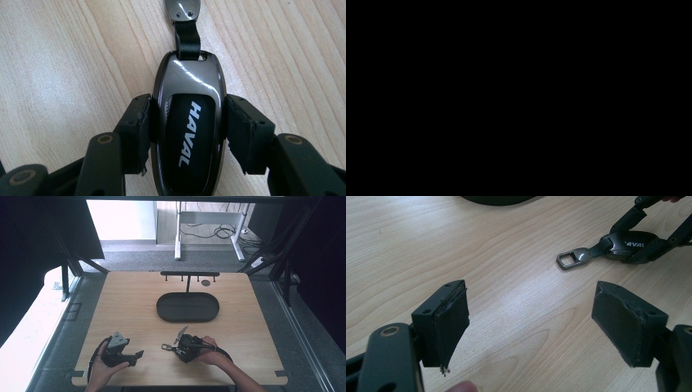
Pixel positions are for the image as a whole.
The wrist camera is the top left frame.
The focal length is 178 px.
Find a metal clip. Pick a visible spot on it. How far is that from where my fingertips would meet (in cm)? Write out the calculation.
Where the fingertips would meet: at (186, 108), depth ≈ 11.2 cm
Metal clip: at (184, 9), depth ≈ 10.2 cm
Ahead = object depth − fingertip depth = 10.2 − 11.2 = -1.0 cm
Right of the fingertips ≈ -0.2 cm
Down from the fingertips ≈ -5.7 cm
Distance = √(ahead² + right² + down²) = √((-1.0)² + (-0.2)² + (-5.7)²) = 5.8 cm
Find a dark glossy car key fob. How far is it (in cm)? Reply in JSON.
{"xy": [188, 135], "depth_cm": 8.4}
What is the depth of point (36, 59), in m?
0.11
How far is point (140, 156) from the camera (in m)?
0.07
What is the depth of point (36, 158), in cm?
10.9
